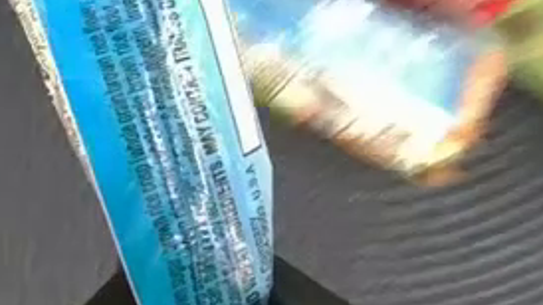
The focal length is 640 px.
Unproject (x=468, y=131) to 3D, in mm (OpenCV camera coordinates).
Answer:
(49, -5, 176)

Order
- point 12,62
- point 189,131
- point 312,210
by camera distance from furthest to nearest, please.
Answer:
point 312,210 > point 12,62 > point 189,131

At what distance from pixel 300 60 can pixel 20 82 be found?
0.234 ft

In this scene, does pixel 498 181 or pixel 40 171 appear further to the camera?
pixel 498 181

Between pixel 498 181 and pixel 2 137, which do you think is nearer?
pixel 2 137

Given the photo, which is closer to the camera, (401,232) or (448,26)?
(448,26)

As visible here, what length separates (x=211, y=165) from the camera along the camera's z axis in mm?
79

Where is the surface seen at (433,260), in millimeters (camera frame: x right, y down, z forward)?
(43, 30, 188)

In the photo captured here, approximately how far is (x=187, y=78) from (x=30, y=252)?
11.5cm

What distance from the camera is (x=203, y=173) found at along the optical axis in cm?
7.9

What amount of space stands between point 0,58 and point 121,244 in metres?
0.103

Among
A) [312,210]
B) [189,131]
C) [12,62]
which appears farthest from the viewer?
[312,210]

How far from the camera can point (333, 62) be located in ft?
0.499

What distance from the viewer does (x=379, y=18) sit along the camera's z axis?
0.157 meters

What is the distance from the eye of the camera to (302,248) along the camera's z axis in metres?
0.182

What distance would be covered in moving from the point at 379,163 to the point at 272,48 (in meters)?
0.049

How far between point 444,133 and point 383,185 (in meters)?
0.021

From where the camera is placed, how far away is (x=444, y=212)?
185mm

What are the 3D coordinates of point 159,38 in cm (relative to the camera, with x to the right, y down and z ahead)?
(-1.3, -1.3, 7.3)

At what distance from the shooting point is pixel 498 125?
0.183 meters

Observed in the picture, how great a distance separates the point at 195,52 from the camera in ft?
0.249

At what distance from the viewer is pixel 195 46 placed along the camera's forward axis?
2.99 inches
